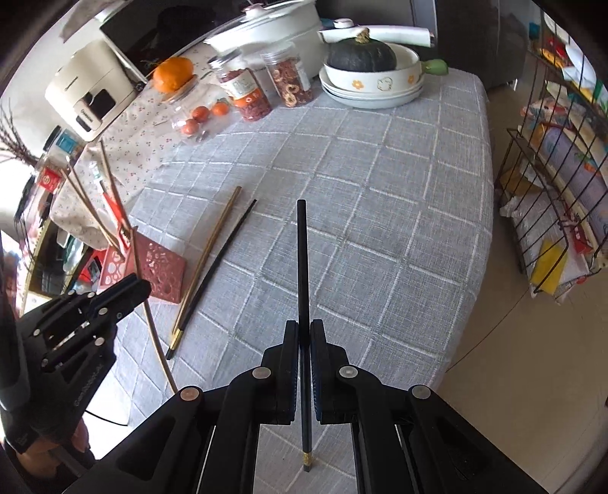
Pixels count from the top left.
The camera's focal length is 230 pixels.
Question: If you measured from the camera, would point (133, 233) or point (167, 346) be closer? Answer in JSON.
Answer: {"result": "point (133, 233)"}

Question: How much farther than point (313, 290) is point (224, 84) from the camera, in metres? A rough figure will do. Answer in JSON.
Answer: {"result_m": 0.04}

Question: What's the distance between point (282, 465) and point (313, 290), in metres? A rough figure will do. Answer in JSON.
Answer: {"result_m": 0.20}

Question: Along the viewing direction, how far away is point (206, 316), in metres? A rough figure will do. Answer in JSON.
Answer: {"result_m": 0.26}

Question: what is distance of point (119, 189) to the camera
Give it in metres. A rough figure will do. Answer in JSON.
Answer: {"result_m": 0.54}

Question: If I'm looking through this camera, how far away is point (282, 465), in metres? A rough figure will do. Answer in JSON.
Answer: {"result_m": 0.18}

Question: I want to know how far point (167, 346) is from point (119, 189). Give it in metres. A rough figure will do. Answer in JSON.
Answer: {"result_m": 0.59}

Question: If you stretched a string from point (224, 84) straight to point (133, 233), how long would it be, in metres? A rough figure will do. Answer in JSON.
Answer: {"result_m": 0.27}

